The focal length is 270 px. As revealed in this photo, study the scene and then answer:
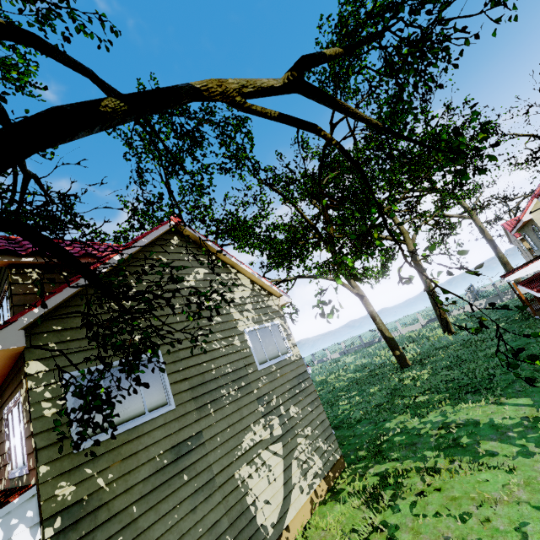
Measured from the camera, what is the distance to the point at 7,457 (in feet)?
19.1

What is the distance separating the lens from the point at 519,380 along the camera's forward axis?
10352 mm

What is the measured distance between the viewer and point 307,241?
26000 mm

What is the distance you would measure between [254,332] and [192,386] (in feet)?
10.0

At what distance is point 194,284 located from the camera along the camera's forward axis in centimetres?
852

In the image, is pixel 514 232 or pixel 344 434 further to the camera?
pixel 514 232

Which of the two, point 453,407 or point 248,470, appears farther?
point 453,407

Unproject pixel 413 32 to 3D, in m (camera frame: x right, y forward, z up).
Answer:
(2.34, 4.39, 3.86)

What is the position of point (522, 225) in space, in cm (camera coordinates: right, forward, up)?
(1916, 2047, 336)

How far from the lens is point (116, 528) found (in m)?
4.68

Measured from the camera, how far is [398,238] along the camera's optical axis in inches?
141

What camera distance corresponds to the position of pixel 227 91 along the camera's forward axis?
2359mm

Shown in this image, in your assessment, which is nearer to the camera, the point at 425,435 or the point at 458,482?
the point at 458,482

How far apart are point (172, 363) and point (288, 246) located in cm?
1902

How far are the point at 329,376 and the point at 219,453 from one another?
981 inches

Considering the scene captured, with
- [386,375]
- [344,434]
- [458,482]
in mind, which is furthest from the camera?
[386,375]

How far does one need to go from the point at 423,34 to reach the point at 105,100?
4.05 m

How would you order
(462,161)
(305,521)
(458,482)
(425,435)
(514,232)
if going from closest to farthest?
(462,161)
(458,482)
(305,521)
(425,435)
(514,232)

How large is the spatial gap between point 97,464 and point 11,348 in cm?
257

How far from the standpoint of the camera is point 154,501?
5230 millimetres

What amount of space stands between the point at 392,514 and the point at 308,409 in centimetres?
357

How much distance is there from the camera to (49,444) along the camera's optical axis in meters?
4.60

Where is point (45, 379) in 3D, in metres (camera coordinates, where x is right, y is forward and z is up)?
(-4.13, 4.96, -2.01)
